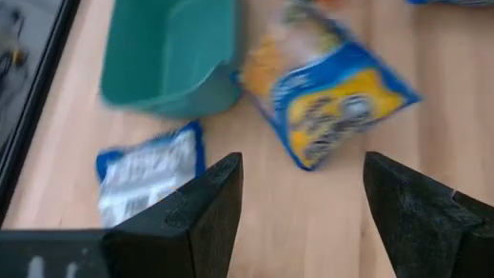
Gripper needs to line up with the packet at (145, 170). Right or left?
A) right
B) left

B) left

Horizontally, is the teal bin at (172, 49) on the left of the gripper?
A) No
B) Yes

B) Yes

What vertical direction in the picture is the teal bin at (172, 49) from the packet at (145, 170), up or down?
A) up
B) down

A) up

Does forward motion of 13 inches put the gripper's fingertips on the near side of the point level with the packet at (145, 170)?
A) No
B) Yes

A) No

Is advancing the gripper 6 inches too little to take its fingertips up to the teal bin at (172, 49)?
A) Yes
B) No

A) Yes

